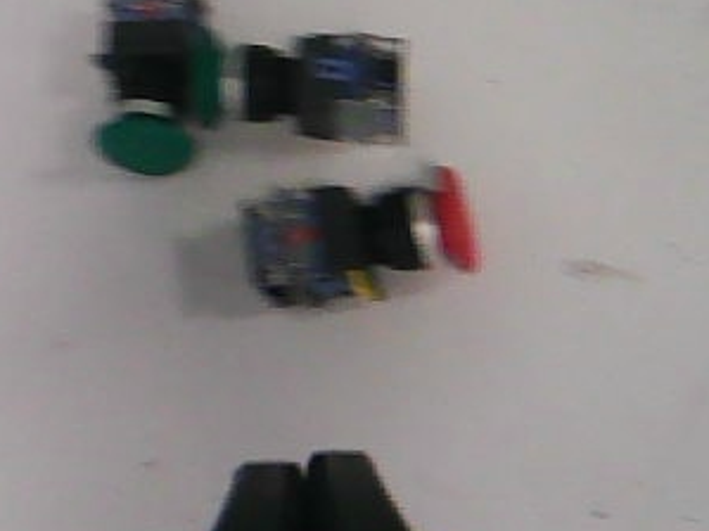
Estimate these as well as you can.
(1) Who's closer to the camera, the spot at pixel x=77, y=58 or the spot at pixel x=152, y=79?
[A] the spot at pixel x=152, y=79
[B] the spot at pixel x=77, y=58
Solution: A
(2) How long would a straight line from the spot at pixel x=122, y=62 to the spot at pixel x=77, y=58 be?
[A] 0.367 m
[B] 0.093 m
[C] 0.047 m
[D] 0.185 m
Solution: B
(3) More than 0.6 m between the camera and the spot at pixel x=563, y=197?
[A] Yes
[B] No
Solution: B
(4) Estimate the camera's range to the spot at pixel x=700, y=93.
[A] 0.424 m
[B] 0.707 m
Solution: A
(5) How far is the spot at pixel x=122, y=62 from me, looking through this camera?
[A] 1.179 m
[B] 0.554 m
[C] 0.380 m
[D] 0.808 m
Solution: C
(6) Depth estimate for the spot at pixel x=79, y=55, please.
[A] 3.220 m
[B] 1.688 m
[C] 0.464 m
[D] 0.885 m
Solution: C
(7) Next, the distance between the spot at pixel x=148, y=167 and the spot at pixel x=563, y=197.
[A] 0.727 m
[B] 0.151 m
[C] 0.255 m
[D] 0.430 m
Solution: B
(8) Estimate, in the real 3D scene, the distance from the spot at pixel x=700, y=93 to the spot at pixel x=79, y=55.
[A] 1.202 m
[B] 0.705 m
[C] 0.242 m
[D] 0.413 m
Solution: C
